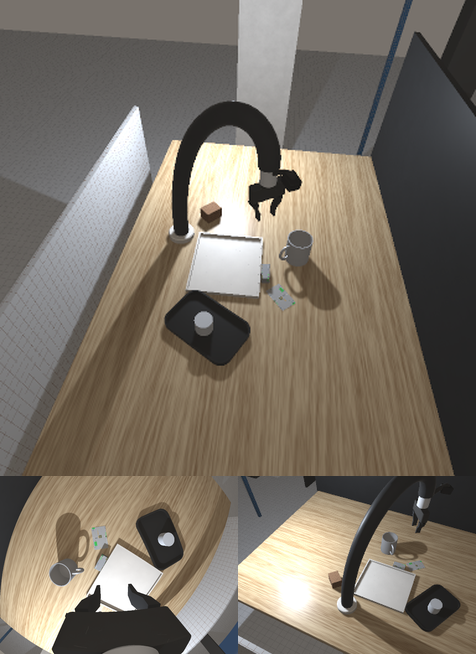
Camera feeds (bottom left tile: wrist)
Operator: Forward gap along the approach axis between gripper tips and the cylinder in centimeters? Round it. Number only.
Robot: 24
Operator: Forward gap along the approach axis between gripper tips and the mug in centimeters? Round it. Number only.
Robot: 29
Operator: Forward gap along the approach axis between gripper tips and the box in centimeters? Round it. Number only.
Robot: 27
